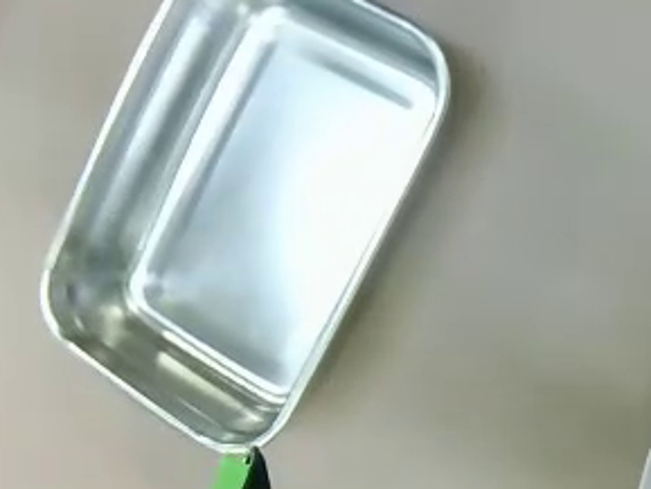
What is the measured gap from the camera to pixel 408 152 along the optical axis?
34.9cm

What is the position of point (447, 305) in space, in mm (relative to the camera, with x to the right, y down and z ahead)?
(51, 26, 345)

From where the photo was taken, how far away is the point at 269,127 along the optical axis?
380 millimetres

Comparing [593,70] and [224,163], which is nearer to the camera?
[593,70]

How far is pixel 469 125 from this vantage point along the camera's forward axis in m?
0.340

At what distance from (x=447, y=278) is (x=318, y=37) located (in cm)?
12.4

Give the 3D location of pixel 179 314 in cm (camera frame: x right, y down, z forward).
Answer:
(-7.3, 3.5, 40.4)

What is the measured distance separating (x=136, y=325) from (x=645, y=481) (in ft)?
0.839

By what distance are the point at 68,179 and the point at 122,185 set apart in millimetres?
44

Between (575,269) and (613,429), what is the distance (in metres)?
0.068

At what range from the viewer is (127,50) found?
416mm

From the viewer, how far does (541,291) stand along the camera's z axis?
1.074 ft

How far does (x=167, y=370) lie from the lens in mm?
400

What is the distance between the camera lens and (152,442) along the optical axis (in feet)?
1.357

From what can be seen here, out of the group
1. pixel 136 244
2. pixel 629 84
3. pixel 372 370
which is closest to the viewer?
pixel 629 84

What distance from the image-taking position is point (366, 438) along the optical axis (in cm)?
36.3

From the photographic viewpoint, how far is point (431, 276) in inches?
13.69

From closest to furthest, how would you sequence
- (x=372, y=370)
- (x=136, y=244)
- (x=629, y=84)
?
(x=629, y=84) → (x=372, y=370) → (x=136, y=244)

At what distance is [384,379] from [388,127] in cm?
11.1

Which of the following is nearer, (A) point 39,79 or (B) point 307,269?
(B) point 307,269

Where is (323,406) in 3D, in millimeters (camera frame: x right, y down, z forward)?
(-2, 74, 372)

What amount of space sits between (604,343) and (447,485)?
3.69 inches

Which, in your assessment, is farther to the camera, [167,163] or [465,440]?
[167,163]
